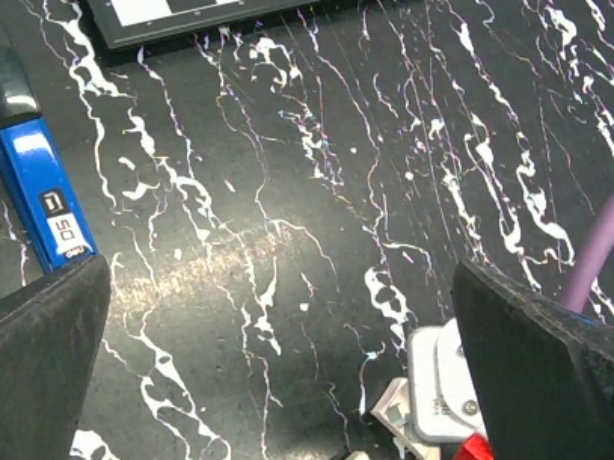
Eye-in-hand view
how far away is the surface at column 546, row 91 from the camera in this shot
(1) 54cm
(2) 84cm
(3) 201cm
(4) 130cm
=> (1) 54cm
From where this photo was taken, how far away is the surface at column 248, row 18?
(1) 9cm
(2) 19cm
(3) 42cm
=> (3) 42cm
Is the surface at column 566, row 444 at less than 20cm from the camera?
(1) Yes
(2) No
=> (1) Yes
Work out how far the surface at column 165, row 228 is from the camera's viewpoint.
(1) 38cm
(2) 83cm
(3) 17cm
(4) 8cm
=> (1) 38cm
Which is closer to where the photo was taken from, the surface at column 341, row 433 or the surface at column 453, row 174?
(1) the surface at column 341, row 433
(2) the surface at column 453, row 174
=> (1) the surface at column 341, row 433
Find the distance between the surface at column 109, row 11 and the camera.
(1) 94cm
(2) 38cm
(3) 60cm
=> (2) 38cm
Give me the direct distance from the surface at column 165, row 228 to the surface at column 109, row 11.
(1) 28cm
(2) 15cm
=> (2) 15cm
